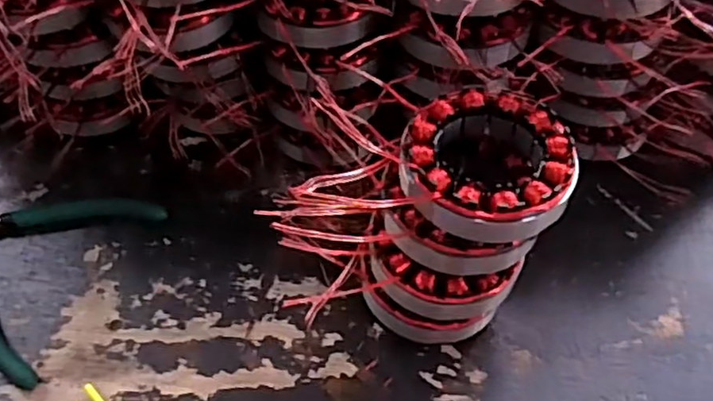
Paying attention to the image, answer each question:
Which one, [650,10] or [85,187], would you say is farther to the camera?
[85,187]

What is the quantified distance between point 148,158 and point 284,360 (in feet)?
0.630

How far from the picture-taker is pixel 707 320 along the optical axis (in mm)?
396

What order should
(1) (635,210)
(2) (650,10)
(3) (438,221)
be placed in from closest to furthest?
1. (3) (438,221)
2. (2) (650,10)
3. (1) (635,210)

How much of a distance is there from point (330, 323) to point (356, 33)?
0.182m

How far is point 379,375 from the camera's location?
14.81 inches

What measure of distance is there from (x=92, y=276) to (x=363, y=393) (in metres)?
0.189

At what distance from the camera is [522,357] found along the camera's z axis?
384mm

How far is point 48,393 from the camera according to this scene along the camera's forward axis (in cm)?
37.0

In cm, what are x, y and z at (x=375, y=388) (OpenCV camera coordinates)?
(1.1, 10.6, 37.2)

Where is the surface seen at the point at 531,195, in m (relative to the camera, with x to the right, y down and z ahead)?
(0.083, -0.003, 0.299)

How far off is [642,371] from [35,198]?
1.367ft

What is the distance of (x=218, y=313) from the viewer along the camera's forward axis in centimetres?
40.1

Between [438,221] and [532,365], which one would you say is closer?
[438,221]

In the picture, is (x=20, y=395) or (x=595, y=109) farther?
(x=595, y=109)

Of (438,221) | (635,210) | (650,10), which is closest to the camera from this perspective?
(438,221)

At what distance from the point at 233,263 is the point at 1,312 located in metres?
0.140

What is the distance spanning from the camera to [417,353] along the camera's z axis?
0.384m

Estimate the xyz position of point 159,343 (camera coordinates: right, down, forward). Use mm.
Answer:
(-117, 84, 389)

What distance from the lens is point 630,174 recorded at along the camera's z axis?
45.5cm

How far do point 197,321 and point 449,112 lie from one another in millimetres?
200

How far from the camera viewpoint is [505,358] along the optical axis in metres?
0.384

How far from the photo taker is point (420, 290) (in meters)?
0.343
